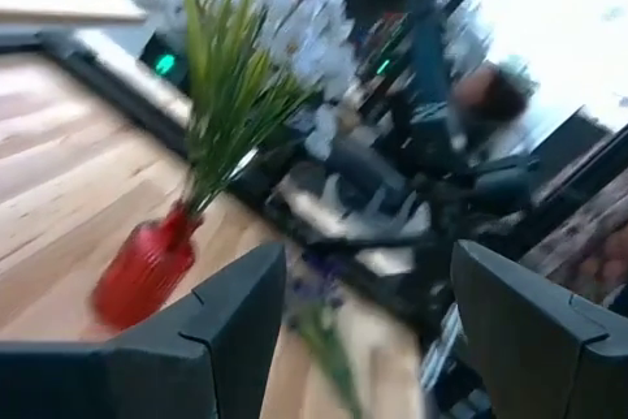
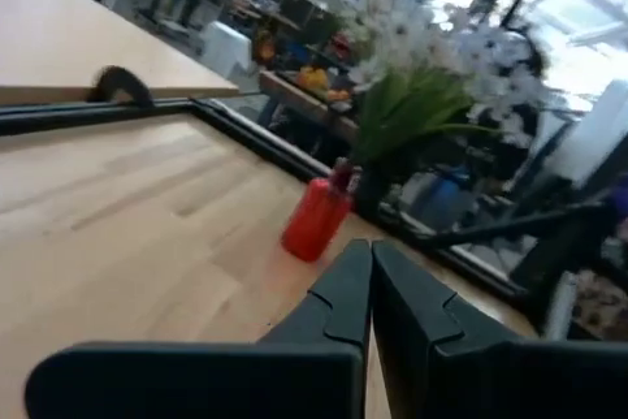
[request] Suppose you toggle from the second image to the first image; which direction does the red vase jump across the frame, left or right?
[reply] left
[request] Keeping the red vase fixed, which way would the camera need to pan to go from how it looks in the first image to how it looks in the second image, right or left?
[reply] left
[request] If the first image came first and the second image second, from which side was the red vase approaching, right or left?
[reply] left
